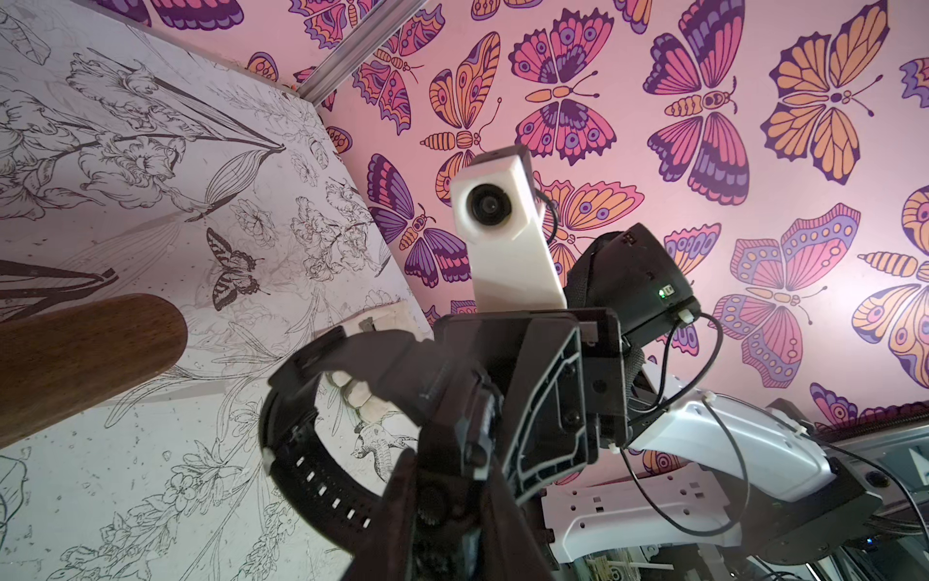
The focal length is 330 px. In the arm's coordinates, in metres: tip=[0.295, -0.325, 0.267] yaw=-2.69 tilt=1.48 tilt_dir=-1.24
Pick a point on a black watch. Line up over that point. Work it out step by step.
Black watch: pixel (306, 478)
Spot straight below the gripper: (318, 520)
Error right in the picture ≈ -0.010 m
Error up in the picture ≈ 0.010 m
Picture right, in the arm's axes = (cos(yaw), sin(yaw)) = (cos(-2.69), sin(-2.69)) = (-0.900, -0.436)
Picture up, in the arm's axes = (-sin(yaw), cos(yaw)) = (0.436, -0.900)
Move = error right · picture right + error up · picture up = -0.010 · (-0.900, -0.436) + 0.010 · (0.436, -0.900) = (0.013, -0.005) m
Target = tip + move = (0.295, -0.325) + (0.013, -0.005) = (0.308, -0.330) m
Distance to move = √(0.013² + (-0.005)²) = 0.014 m
Lined up before the move (within 0.02 m)? 0.014 < 0.02, so yes
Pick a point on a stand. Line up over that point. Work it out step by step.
Stand: pixel (85, 363)
Spot straight below the gripper: (318, 520)
Error right in the picture ≈ -0.082 m
Error up in the picture ≈ 0.067 m
Picture right, in the arm's axes = (cos(yaw), sin(yaw)) = (cos(-2.69), sin(-2.69)) = (-0.900, -0.436)
Picture up, in the arm's axes = (-sin(yaw), cos(yaw)) = (0.436, -0.900)
Move = error right · picture right + error up · picture up = -0.082 · (-0.900, -0.436) + 0.067 · (0.436, -0.900) = (0.103, -0.025) m
Target = tip + move = (0.295, -0.325) + (0.103, -0.025) = (0.398, -0.350) m
Distance to move = √(0.103² + (-0.025)²) = 0.106 m
Lined up before the move (within 0.02 m)? 0.106 ≥ 0.02, so no
